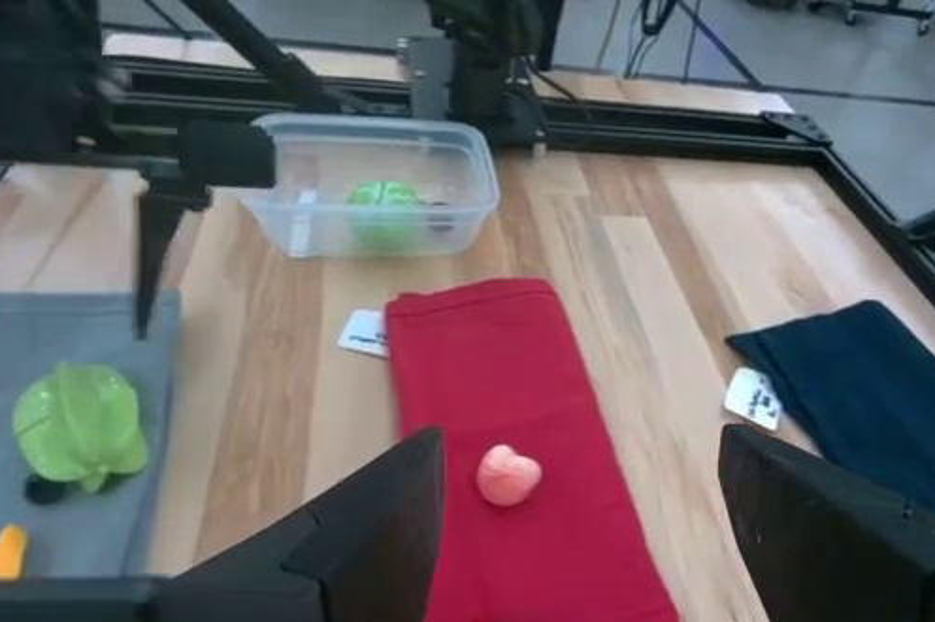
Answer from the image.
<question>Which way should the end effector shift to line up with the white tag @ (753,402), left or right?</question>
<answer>Right.</answer>
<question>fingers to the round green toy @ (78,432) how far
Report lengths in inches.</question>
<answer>10.6 inches.</answer>
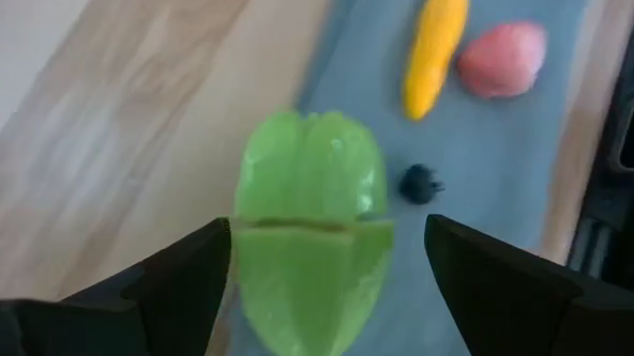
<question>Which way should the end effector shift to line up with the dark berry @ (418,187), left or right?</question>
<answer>Right.</answer>
